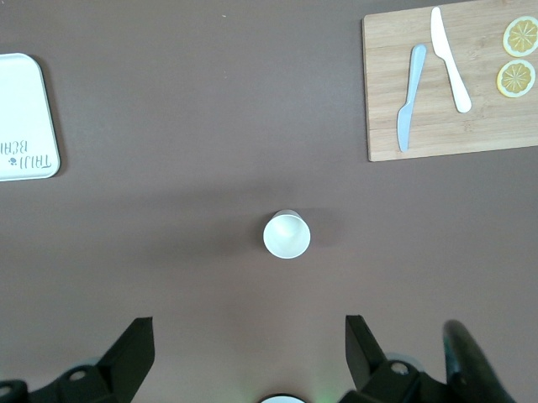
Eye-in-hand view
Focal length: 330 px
Query: State whether the cup near (287, 232) appears left or right of the gripper. Reply in plain English.
Result: Right, no doubt.
Query: Would moving the gripper 100 cm in its pointing direction leave it still before the cup near (287, 232)?
Result: no
